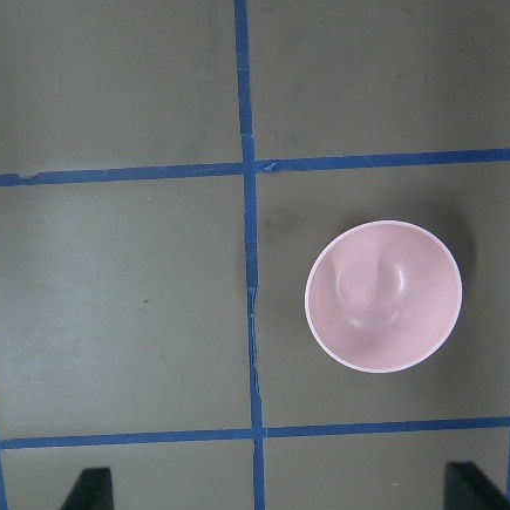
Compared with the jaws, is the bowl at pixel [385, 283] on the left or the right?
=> right
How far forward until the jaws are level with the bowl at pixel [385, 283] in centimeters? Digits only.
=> 30.8
